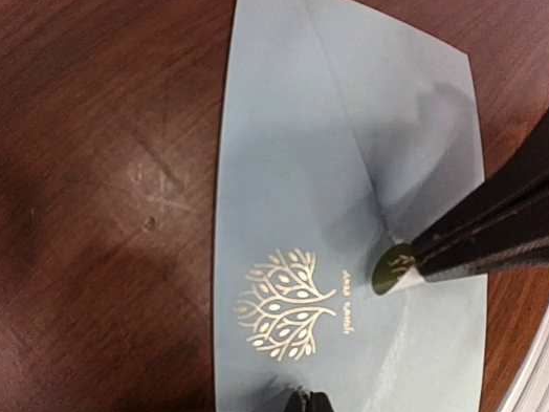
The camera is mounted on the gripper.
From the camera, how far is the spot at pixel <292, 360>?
94 millimeters
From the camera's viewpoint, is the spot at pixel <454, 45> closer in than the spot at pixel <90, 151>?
no
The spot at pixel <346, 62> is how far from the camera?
116 millimeters
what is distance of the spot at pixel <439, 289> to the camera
117 millimeters
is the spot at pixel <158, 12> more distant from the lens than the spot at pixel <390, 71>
no
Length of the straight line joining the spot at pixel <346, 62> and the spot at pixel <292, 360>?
100 millimeters
